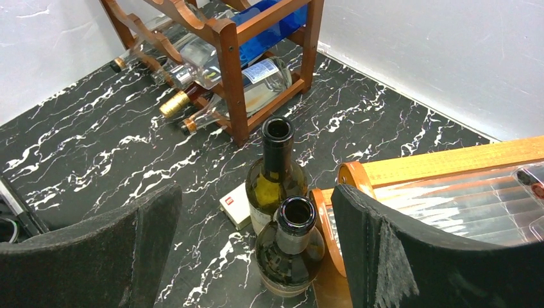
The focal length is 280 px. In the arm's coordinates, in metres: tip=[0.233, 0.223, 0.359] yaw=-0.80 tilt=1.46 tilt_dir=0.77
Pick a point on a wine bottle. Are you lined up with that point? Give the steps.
Wine bottle: pixel (289, 245)
Spot straight below the gripper: (267, 261)
Error right in the image ≈ 0.021 m
Error up in the image ≈ -0.002 m
Image right, in the arm's axes = (cos(yaw), sin(yaw)) = (cos(-0.80), sin(-0.80)) = (0.697, -0.717)
Image up, in the arm's axes = (-sin(yaw), cos(yaw)) = (0.717, 0.697)
Move = error right · image right + error up · image up = 0.021 · (0.697, -0.717) + (-0.002) · (0.717, 0.697) = (0.013, -0.016) m
New position = tip + move = (0.233, 0.223) + (0.013, -0.016) = (0.246, 0.207) m
Length of the move = √(0.013² + (-0.016)²) = 0.021 m
Lined up (within 0.02 m)? 0.021 ≥ 0.02, so no
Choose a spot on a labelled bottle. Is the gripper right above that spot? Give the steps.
Labelled bottle: pixel (276, 179)
Spot straight below the gripper: (267, 261)
Error right in the image ≈ 0.011 m
Error up in the image ≈ 0.073 m
Image right, in the arm's axes = (cos(yaw), sin(yaw)) = (cos(-0.80), sin(-0.80)) = (0.697, -0.717)
Image up, in the arm's axes = (-sin(yaw), cos(yaw)) = (0.717, 0.697)
Move = error right · image right + error up · image up = 0.011 · (0.697, -0.717) + 0.073 · (0.717, 0.697) = (0.060, 0.043) m
New position = tip + move = (0.233, 0.223) + (0.060, 0.043) = (0.293, 0.266) m
Length of the move = √(0.060² + 0.043²) = 0.074 m
Lined up (within 0.02 m)? 0.074 ≥ 0.02, so no
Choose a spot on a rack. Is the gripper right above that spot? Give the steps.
Rack: pixel (218, 31)
Spot straight below the gripper: (267, 261)
Error right in the image ≈ -0.059 m
Error up in the image ≈ 0.261 m
Image right, in the arm's axes = (cos(yaw), sin(yaw)) = (cos(-0.80), sin(-0.80)) = (0.697, -0.717)
Image up, in the arm's axes = (-sin(yaw), cos(yaw)) = (0.717, 0.697)
Move = error right · image right + error up · image up = -0.059 · (0.697, -0.717) + 0.261 · (0.717, 0.697) = (0.146, 0.224) m
New position = tip + move = (0.233, 0.223) + (0.146, 0.224) = (0.379, 0.447) m
Length of the move = √(0.146² + 0.224²) = 0.267 m
Lined up (within 0.02 m)? 0.267 ≥ 0.02, so no
